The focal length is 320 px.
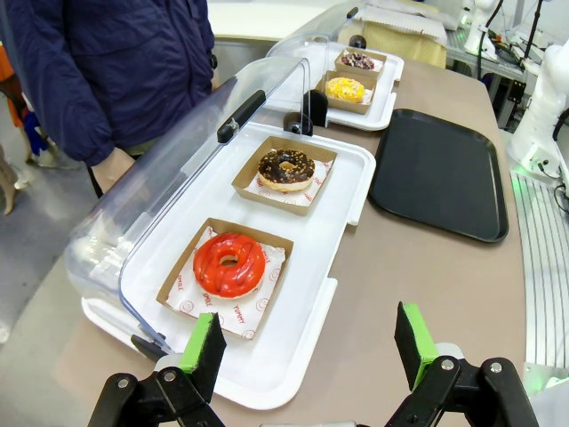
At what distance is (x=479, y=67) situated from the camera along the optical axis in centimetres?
147.7

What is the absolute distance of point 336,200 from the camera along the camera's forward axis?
20.05 inches

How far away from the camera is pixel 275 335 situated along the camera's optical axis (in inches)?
14.49

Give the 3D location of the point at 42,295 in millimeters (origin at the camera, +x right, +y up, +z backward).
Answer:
(-1362, -436, -1415)

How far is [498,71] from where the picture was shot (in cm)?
147.3

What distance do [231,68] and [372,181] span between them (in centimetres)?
97.0

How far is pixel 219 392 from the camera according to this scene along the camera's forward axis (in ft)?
1.000

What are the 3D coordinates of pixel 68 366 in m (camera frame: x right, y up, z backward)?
(-0.290, -0.199, -0.332)

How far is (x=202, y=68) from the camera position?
64.4 centimetres

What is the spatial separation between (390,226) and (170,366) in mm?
428

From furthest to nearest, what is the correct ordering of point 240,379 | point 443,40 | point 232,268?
1. point 443,40
2. point 232,268
3. point 240,379

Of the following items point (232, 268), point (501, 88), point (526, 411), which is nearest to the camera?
point (526, 411)

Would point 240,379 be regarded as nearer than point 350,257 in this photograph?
Yes

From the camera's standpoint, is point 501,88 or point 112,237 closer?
point 112,237

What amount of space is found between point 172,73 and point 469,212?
2.047 feet

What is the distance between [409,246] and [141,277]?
0.390m

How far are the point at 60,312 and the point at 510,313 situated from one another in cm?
185.0

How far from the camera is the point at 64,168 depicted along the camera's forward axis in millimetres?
2053

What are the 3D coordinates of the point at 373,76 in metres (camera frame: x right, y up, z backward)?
(0.241, 0.383, -0.789)

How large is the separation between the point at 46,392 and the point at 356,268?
159.9 cm

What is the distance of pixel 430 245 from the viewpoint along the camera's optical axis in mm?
457

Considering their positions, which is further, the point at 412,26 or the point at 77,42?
the point at 412,26

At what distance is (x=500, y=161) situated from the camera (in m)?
0.599
